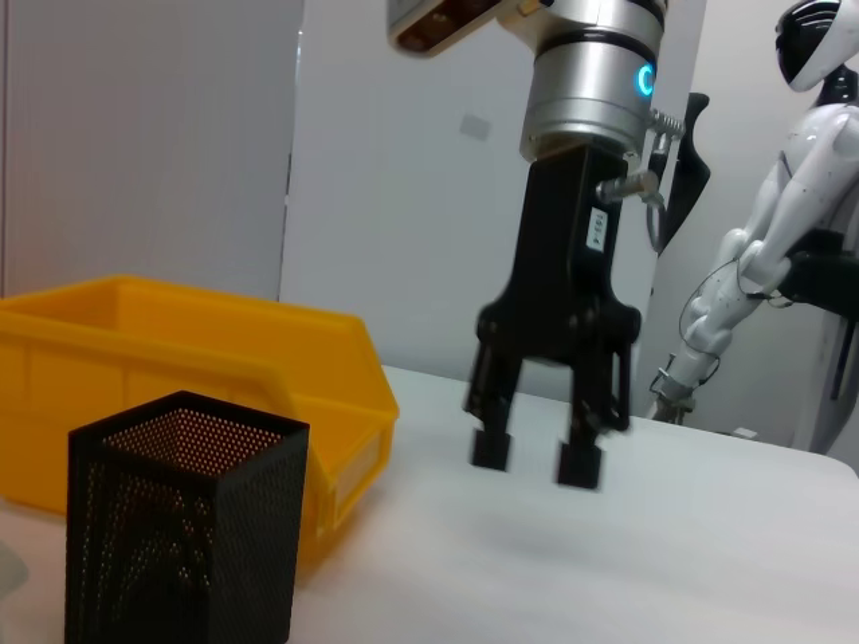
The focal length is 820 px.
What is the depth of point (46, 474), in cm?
48.0
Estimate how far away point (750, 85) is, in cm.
236.4
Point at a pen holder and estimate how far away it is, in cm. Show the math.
Location: (181, 530)
Edge pixels: (66, 516), (299, 520)
Size in pixels = √((299 − 66)² + (520 − 516)²) = 233 px
Physical size ≈ 9.8 cm
Depth = focal length × physical size ÷ size in pixels = 820 × 9.8 ÷ 233 = 34.5 cm
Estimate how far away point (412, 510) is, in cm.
55.0
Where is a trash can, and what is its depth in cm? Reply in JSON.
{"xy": [203, 364], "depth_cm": 42.8}
